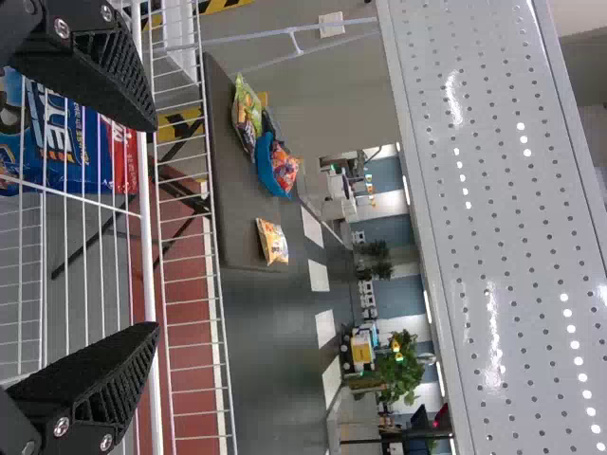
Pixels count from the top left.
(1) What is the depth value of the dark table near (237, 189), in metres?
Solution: 1.38 m
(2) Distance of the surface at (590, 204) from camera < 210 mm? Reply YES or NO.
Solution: NO
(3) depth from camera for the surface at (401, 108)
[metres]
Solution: 0.44 m
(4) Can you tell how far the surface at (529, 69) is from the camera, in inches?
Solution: 17 in
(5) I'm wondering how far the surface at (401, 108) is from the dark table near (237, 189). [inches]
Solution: 39 in
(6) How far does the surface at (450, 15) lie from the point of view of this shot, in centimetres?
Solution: 45 cm
